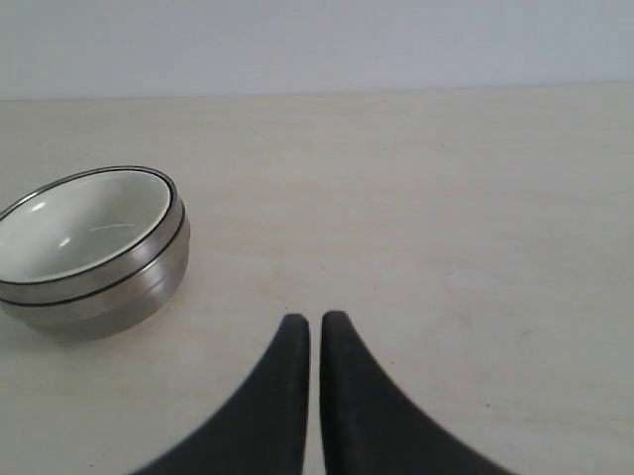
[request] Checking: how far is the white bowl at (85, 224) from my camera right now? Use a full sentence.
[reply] The white bowl at (85, 224) has a depth from the camera of 39.9 cm.
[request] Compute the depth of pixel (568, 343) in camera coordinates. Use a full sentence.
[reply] The distance from the camera to pixel (568, 343) is 31.3 cm.
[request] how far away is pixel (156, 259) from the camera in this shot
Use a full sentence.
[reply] From the lens, pixel (156, 259) is about 32.5 cm away.
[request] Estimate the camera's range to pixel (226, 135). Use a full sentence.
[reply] Along the camera's viewing axis, pixel (226, 135) is 63.4 cm out.
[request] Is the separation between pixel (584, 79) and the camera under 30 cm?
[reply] nope
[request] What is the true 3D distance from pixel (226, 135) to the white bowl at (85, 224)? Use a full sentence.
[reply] The straight-line distance between pixel (226, 135) and the white bowl at (85, 224) is 27.0 cm.
